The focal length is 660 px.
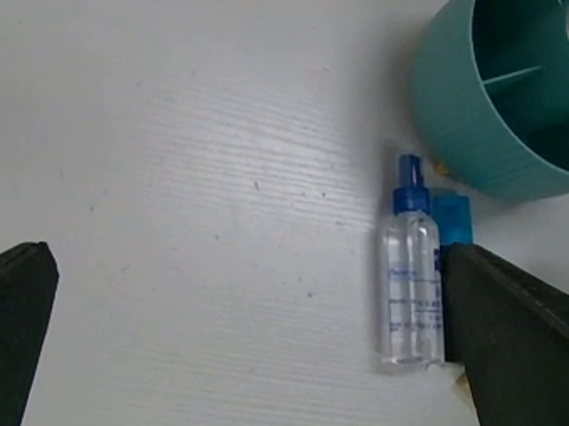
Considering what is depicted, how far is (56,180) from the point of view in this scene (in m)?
0.36

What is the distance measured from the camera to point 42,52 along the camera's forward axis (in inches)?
14.67

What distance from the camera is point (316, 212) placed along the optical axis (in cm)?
40.7

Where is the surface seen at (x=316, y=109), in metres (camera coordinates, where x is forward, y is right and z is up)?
(0.418, 0.020, 0.066)

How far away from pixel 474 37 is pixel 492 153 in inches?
3.87

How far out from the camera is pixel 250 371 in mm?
380

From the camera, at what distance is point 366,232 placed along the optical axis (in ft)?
1.36

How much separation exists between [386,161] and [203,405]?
18.8 cm

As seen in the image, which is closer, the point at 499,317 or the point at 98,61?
the point at 499,317

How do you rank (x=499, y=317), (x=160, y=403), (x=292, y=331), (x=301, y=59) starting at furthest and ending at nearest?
(x=301, y=59), (x=292, y=331), (x=160, y=403), (x=499, y=317)

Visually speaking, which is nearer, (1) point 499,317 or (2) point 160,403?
(1) point 499,317

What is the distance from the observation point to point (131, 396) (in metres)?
0.36

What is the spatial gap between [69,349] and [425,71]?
0.853 ft

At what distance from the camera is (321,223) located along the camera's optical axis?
16.02 inches

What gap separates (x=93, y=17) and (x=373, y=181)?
7.87 inches

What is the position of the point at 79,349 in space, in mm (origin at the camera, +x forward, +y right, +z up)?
(354, -110, -73)

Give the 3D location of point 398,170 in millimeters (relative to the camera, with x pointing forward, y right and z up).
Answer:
(414, 72, 27)

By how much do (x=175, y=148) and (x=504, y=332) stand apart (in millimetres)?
295

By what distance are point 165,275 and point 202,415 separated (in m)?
0.08

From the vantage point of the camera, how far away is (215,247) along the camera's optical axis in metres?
0.39

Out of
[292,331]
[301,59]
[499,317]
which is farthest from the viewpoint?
[301,59]

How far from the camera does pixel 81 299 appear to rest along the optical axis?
0.36 meters

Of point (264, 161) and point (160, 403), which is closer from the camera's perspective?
point (160, 403)
